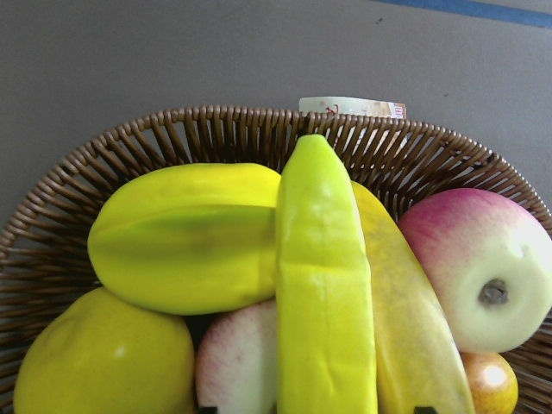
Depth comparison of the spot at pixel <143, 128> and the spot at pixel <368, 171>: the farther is the spot at pixel <368, 171>.
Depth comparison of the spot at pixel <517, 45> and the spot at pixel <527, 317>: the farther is the spot at pixel <517, 45>.
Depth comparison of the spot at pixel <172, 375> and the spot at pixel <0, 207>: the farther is the spot at pixel <0, 207>.
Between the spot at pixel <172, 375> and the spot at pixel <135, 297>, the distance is 35 millimeters.
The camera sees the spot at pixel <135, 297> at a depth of 165 millimeters.
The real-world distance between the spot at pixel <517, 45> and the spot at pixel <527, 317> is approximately 193 millimeters.
